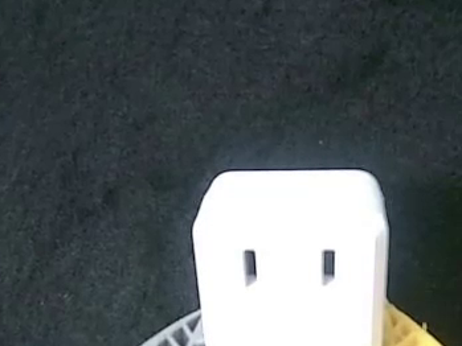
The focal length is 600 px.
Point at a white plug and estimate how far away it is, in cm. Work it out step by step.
Position in the image: (290, 243)
Endpoints: (203, 314), (383, 314)
Span in the image = 383 − 203 = 180 px
Physical span ≈ 2.9 cm
Distance = focal length × physical span / span in the image = 600 × 2.9 / 180 = 9.7 cm
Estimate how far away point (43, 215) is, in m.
0.146
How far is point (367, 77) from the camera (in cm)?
12.6
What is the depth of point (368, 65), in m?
0.126
